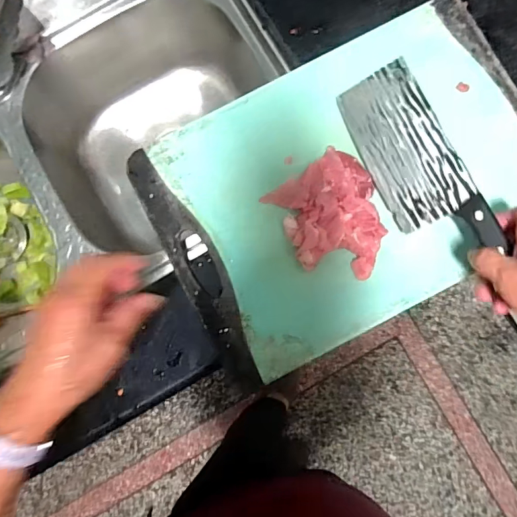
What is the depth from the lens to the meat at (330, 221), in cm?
47.5
